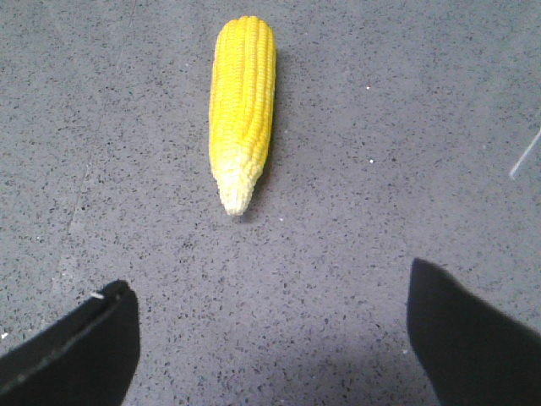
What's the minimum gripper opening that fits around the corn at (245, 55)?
47 millimetres.
